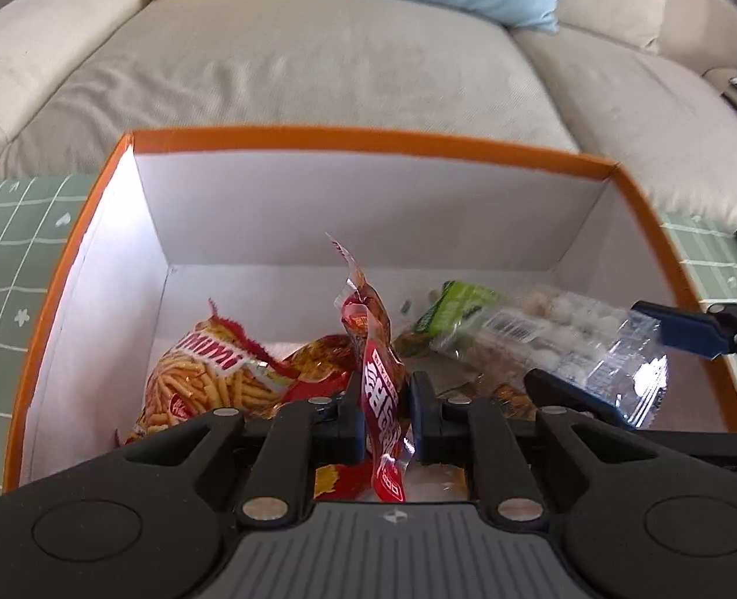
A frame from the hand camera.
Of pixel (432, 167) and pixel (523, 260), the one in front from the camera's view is pixel (432, 167).
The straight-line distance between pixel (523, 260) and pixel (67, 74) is 26.7 inches.
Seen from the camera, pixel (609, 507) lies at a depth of 2.2 inches.
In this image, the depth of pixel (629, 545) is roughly 1.8 inches.
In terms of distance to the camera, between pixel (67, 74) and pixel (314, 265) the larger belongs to pixel (67, 74).
